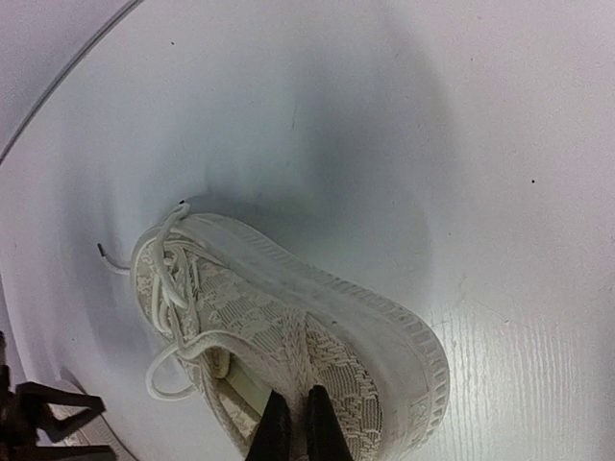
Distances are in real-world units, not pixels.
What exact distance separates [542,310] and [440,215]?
94mm

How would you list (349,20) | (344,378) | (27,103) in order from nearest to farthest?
(344,378) → (349,20) → (27,103)

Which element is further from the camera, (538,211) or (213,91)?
(213,91)

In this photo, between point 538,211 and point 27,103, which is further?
point 27,103

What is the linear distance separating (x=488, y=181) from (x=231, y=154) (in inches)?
7.44

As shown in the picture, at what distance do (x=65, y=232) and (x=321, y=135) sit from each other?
0.372m

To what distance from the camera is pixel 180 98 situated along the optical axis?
10.88 inches

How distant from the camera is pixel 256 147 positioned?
0.245 metres

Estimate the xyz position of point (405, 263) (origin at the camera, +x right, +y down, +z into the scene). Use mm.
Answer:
(67, 21, 205)

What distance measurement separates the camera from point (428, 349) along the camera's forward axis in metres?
0.127

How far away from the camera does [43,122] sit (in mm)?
410

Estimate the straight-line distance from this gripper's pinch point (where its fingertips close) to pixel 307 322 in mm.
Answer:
27

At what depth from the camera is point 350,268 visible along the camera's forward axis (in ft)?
0.722

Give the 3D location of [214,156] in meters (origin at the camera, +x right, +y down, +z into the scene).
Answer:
(-0.070, -0.062, 0.261)

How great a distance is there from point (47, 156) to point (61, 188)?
8.4cm

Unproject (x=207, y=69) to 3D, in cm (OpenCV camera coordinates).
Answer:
(-8.3, -14.4, 26.3)

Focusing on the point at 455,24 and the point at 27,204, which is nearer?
the point at 455,24

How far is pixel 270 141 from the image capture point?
0.240m

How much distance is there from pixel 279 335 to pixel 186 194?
20.2 cm

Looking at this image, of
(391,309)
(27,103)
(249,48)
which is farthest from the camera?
(27,103)

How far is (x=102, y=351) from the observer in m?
0.351

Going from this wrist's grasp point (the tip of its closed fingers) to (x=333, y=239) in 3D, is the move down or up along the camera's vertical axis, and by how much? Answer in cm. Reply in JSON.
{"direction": "up", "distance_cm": 4.6}

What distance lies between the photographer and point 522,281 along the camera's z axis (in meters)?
0.174

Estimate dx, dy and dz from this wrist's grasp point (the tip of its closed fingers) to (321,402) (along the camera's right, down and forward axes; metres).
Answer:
(0.003, -0.006, -0.015)

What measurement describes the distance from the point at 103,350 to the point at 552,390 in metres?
0.463

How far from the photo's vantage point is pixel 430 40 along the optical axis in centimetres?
18.8

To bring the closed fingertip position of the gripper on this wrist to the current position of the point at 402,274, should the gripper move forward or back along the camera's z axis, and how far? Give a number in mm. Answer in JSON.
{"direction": "forward", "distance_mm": 112}
